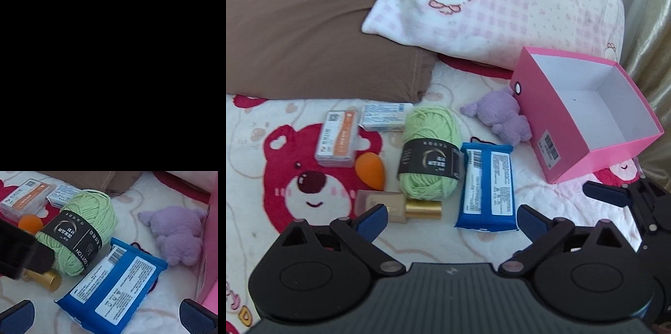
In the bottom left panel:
width of the blue plastic-wrapped pack located at (113, 298): 2.7 in
sensor-to-blue plastic-wrapped pack located at (113, 298) distance: 9.9 in
